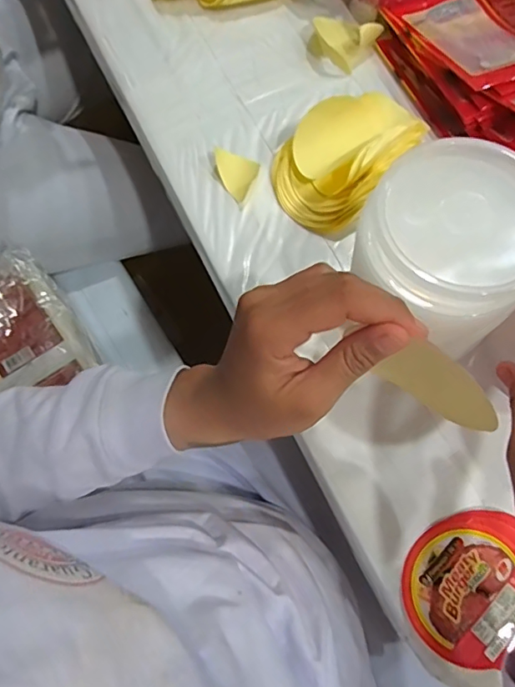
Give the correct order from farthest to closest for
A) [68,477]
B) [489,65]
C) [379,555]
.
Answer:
[489,65], [379,555], [68,477]

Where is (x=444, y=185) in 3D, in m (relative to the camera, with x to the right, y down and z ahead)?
(0.125, -0.105, 0.329)

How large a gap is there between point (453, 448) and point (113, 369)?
262 mm

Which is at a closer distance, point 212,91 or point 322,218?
point 322,218

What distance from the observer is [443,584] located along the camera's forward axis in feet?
1.159

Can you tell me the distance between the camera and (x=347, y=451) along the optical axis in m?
0.398

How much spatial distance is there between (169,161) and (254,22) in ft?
0.672

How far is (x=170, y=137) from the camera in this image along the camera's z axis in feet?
1.666

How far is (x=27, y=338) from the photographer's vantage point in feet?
1.945

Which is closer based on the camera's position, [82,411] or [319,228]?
[82,411]

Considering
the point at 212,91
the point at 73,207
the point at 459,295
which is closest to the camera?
the point at 459,295

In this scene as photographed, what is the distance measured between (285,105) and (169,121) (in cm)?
11.8

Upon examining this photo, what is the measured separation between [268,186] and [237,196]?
0.031 metres

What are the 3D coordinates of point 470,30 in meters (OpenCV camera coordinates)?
(0.214, -0.315, 0.493)

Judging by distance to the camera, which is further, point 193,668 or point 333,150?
point 333,150

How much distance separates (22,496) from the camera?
346 millimetres

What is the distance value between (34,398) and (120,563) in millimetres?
121

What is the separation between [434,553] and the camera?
362 mm

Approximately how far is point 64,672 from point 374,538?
235 millimetres

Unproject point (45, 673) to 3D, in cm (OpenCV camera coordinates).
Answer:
(-8.2, 12.9, 20.7)

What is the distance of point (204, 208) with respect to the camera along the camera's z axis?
0.480 m

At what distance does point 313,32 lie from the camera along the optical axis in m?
0.543

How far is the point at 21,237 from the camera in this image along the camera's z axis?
0.660m
